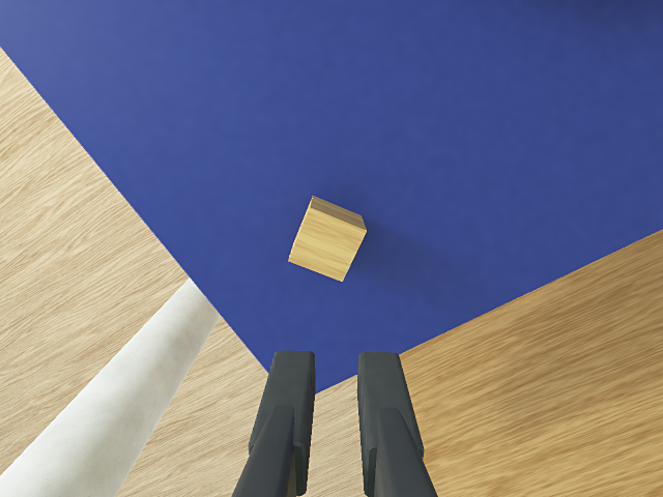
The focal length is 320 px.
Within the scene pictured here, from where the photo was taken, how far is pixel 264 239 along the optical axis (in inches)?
7.35

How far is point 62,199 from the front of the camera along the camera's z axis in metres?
0.828

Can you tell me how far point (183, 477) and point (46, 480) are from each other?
1174mm

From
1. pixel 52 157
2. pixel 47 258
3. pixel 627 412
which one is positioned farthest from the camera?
pixel 47 258

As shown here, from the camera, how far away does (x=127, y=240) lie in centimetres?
86.7

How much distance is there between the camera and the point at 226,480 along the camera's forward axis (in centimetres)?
118.4

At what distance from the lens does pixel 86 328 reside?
95.9cm

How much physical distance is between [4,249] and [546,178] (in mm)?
1218

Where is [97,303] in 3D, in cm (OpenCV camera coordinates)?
(-67.3, 16.0, 93.1)

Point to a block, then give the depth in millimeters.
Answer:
[327, 239], 156 millimeters

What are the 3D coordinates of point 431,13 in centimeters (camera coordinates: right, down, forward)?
(4.6, -10.9, 15.0)

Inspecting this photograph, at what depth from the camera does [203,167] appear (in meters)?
0.173

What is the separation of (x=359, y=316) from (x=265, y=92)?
0.138 meters

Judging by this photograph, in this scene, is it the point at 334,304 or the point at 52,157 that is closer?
the point at 334,304

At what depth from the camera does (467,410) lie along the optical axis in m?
0.431

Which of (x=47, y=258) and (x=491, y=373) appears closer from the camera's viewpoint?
(x=491, y=373)

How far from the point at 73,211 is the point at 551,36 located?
103.5 centimetres

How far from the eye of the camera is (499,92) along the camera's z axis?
16.1cm
